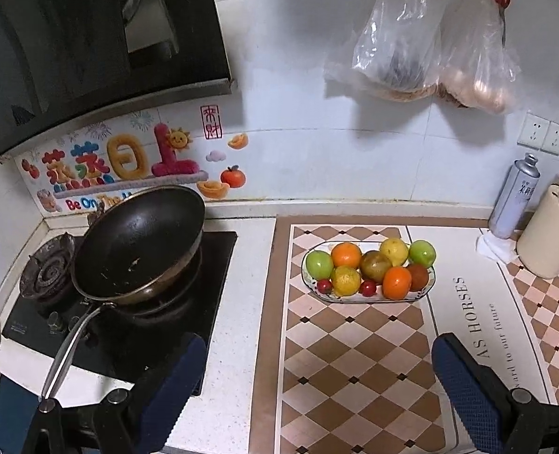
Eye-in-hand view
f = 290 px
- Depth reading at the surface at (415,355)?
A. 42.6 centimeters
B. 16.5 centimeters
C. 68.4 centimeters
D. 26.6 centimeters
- A
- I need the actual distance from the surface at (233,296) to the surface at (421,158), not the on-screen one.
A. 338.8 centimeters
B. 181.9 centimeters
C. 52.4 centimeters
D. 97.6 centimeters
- C
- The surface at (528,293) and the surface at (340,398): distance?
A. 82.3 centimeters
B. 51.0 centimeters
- B
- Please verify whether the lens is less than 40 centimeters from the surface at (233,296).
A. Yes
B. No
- B
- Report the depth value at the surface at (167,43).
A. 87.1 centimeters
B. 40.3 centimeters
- B
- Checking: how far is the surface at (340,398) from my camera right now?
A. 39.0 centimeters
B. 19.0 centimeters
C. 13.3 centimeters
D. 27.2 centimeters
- A
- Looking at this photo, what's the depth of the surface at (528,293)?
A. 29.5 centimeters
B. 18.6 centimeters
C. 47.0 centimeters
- C
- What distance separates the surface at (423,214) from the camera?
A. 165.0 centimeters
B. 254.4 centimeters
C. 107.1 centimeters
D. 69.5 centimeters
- D
